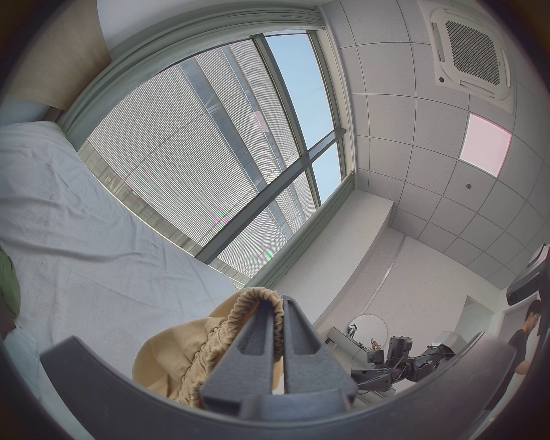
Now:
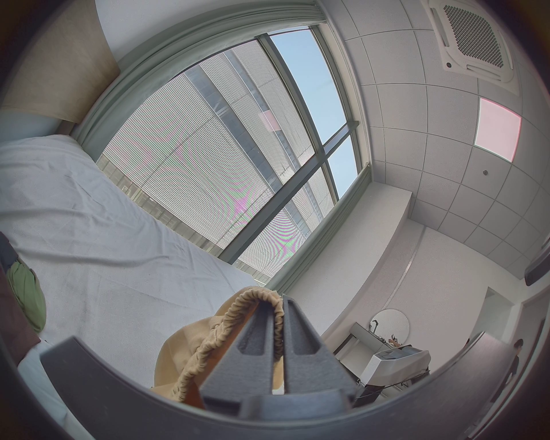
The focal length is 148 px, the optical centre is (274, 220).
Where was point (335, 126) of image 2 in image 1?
[322, 132]
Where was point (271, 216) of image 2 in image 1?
[250, 218]
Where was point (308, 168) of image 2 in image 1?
[291, 172]
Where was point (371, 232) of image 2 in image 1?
[351, 239]
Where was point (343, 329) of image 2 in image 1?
[321, 334]
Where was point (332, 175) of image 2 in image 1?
[315, 180]
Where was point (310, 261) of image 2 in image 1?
[289, 264]
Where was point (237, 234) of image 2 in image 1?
[215, 234]
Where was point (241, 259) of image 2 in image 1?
[222, 260]
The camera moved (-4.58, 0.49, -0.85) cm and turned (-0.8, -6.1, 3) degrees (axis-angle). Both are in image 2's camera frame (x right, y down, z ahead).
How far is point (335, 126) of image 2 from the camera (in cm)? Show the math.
Match in image 1: (322, 132)
Lens distortion: too large to triangulate
Depth ≈ 180.7 cm
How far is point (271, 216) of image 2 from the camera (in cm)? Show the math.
Match in image 1: (250, 218)
Lens distortion: small
Without the rotation = (250, 218) rotated by (0.8, 6.1, -3) degrees = (266, 217)
Parallax in x = 266 − 271 = -5 px, too small to triangulate
Depth ≈ 149.4 cm
